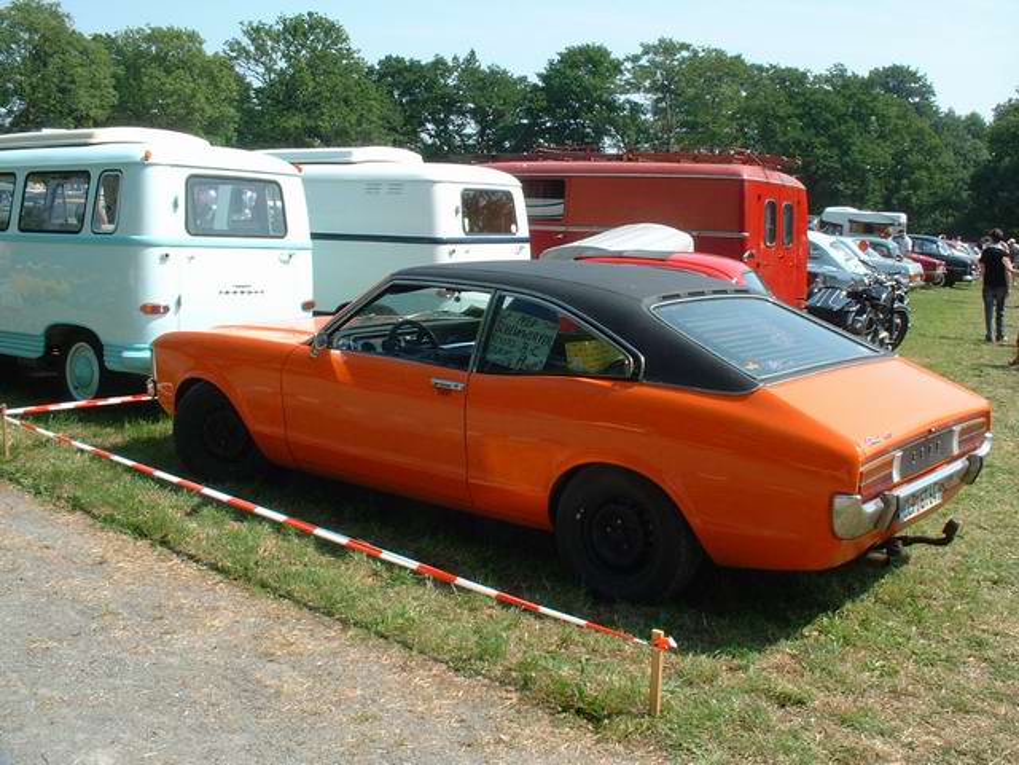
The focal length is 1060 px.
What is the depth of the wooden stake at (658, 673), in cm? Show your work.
Edge pixels: (659, 629), (657, 716)
True span ≈ 30.7 cm
Span in pixels = √((659 - 657)² + (716 - 629)²) = 87 px
Distance = focal length × true span / span in pixels = 1060 × 30.7 / 87 = 374.0 cm
